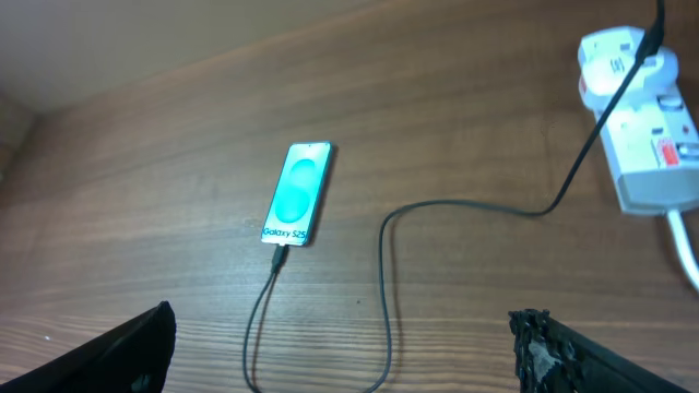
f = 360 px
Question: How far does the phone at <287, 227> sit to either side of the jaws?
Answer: 7.5 cm left.

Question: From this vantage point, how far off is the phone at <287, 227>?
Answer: About 44.5 cm.

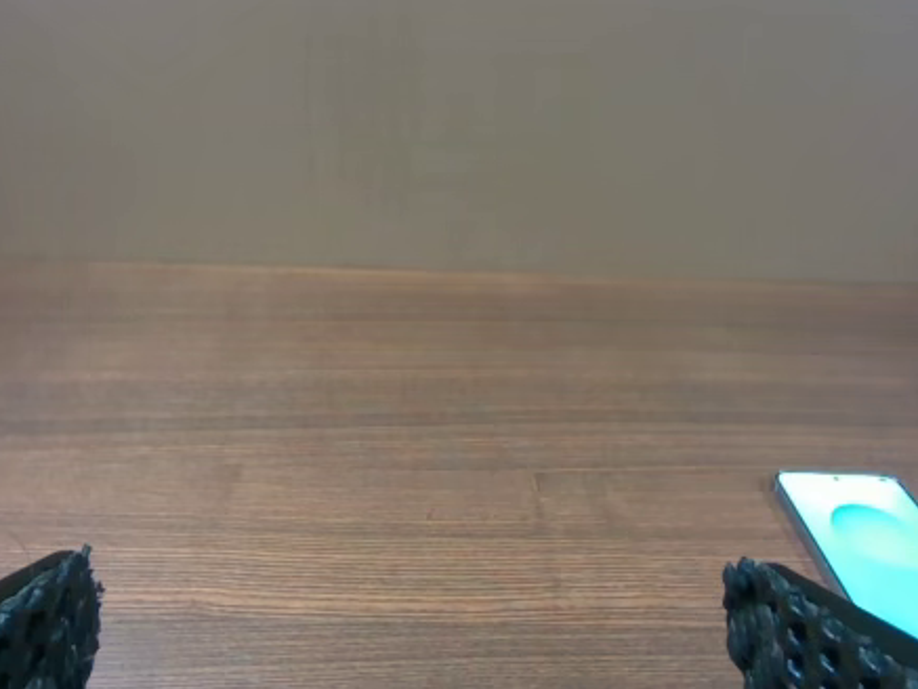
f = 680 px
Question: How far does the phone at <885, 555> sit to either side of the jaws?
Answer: 22.7 cm right.

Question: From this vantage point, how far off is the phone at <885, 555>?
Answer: About 33.3 cm.

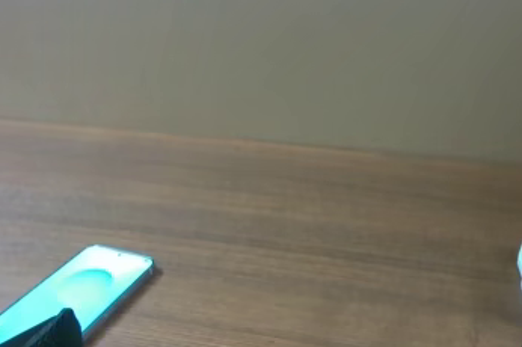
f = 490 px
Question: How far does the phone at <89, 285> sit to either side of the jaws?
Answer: 17.6 cm left.

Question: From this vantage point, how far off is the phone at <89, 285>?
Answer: About 37.2 cm.

